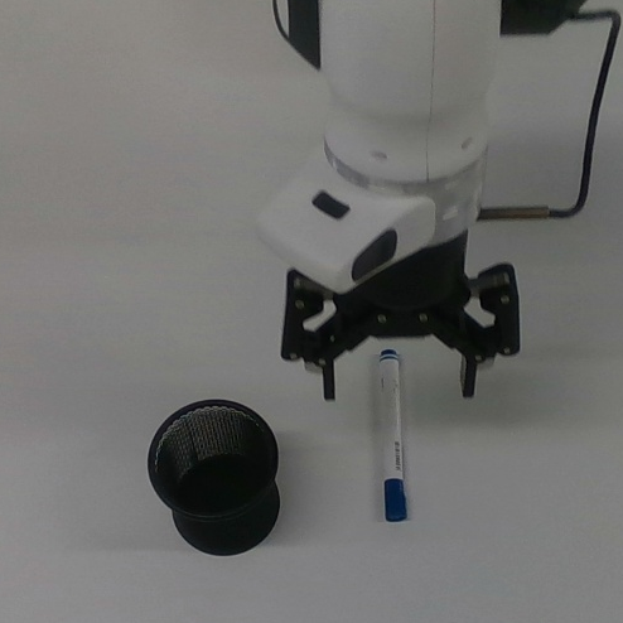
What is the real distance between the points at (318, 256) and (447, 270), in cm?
9.8
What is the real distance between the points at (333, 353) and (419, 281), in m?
0.105
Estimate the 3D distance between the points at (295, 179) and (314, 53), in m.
0.065
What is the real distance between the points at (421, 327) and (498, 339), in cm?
5.5
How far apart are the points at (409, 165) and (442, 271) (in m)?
0.089
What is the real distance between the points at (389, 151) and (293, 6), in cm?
9.0
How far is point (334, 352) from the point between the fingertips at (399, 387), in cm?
6.8
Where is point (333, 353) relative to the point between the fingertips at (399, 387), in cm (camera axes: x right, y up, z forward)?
-4.3, 2.2, -4.8
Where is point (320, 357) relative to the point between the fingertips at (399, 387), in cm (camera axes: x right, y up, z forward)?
-5.1, 1.9, -4.6
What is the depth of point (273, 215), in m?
0.584
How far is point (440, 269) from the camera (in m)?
0.630
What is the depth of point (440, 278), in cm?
63.5
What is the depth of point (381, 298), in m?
0.643
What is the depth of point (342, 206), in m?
0.577
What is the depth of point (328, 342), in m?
0.711
